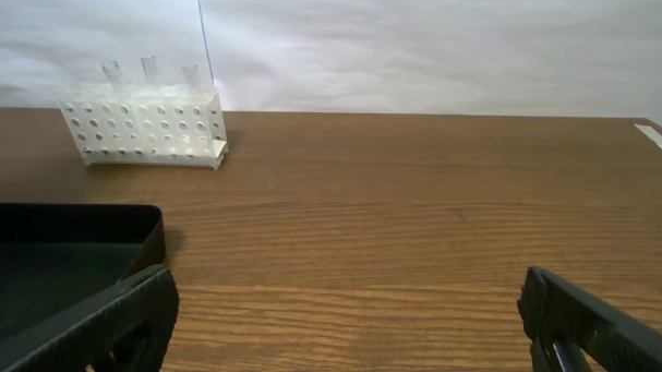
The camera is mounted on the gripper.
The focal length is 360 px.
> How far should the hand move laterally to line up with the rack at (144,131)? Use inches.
Left: 10.8 inches
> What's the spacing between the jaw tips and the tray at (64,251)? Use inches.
13.9 inches
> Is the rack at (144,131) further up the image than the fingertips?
Yes
